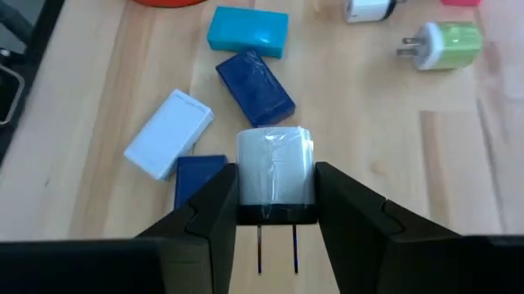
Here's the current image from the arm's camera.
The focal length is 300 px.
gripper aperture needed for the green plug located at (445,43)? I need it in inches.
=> That'd be about 1.3 in.
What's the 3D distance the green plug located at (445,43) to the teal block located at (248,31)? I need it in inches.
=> roughly 5.6 in
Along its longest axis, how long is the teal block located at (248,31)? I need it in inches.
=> Somewhere around 2.5 in.
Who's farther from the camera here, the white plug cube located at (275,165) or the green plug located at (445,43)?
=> The farther one is the green plug.
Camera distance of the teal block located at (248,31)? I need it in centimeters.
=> It's 23.7 cm away.
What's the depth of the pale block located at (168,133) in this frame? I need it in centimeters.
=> The pale block located at (168,133) sits about 21.2 cm away.
